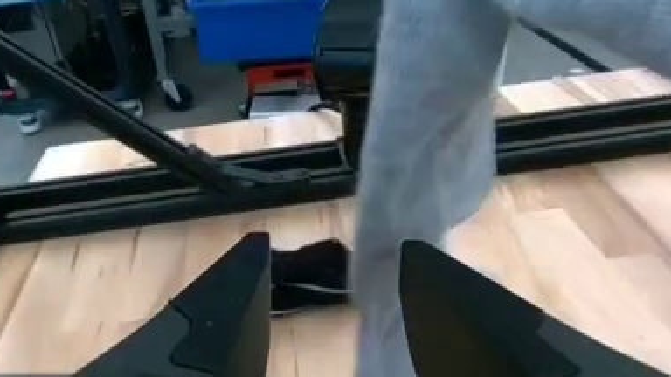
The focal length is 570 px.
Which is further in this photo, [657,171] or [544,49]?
[544,49]

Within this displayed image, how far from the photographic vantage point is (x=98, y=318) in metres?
0.401

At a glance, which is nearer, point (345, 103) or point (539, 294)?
point (539, 294)

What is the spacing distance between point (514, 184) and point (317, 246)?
202mm

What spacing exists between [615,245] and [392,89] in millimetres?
394

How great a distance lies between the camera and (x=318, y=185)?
1.658 feet

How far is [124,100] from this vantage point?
229.9 cm

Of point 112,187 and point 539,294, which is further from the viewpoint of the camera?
point 112,187

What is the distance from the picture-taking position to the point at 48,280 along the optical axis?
0.440m

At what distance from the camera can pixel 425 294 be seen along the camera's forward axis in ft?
0.304

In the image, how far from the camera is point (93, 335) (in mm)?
387

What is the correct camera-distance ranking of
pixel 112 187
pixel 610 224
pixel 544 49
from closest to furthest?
pixel 610 224
pixel 112 187
pixel 544 49

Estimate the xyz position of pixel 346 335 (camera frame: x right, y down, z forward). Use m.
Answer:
(0.006, 0.097, 0.379)

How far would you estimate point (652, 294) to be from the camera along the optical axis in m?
0.394

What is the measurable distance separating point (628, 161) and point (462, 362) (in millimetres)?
510

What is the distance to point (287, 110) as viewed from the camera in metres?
1.996

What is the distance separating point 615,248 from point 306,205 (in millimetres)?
243

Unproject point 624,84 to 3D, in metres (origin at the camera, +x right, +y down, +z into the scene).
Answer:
(0.323, -0.118, 0.662)

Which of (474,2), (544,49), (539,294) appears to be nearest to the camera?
(474,2)

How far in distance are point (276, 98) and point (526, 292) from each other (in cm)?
175.4

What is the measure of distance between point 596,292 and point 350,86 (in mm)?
233

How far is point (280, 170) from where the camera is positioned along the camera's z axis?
54.0cm

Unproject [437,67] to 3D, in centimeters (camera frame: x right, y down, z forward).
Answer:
(1.7, -2.0, 9.5)
